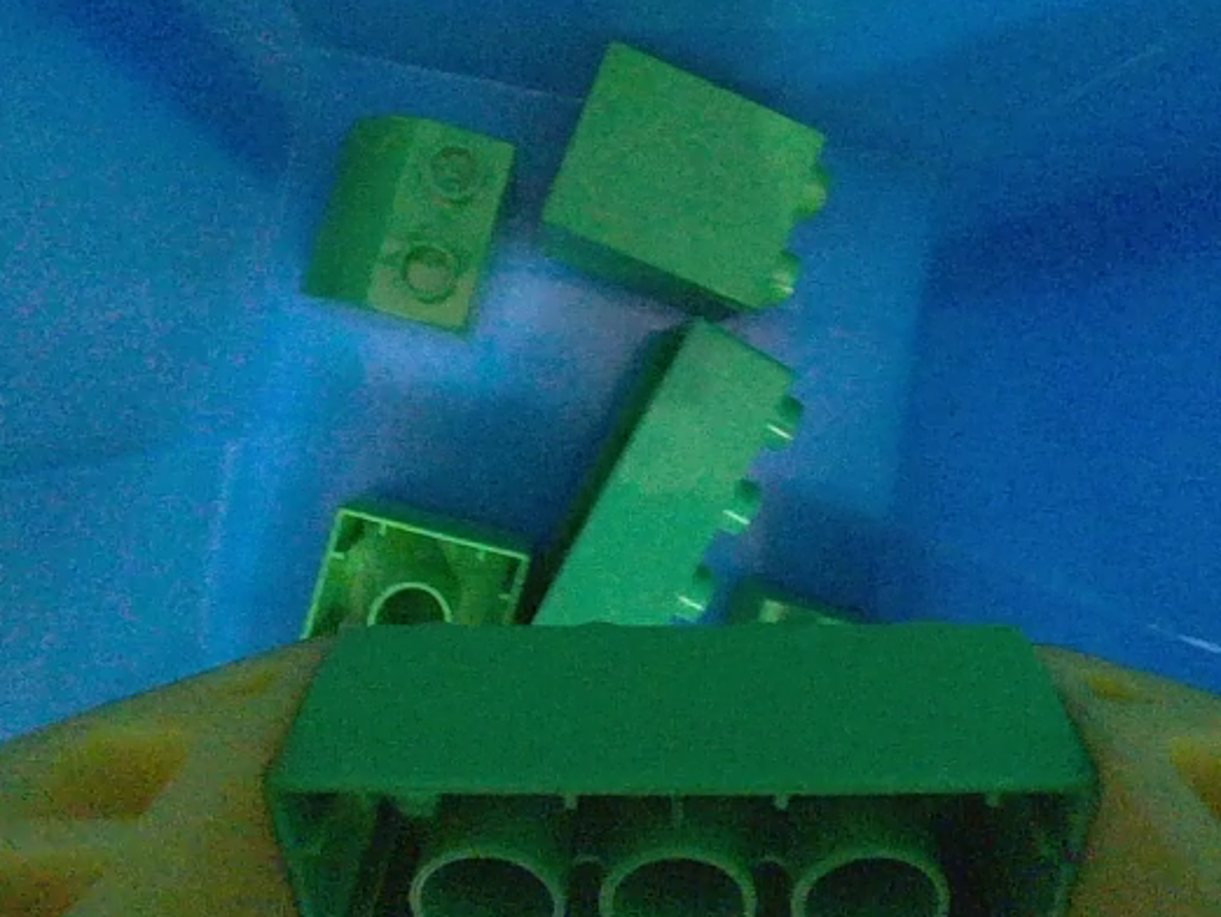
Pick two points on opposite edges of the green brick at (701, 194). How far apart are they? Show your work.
Actual span ≈ 3.8 cm
Edge pixels: (572, 144), (792, 230)
Span in pixels = √((792 - 572)² + (230 - 144)²) = 236 px
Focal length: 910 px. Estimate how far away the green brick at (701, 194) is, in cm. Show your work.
Distance from the camera = focal length · actual span / span in pixels = 910 · 3.8 / 236 = 14.7 cm
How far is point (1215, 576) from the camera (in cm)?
10.2
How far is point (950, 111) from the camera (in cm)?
15.0
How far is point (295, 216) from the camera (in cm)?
16.7
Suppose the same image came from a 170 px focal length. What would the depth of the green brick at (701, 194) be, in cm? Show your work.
Distance from the camera = focal length · actual span / span in pixels = 170 · 3.8 / 236 = 2.7 cm
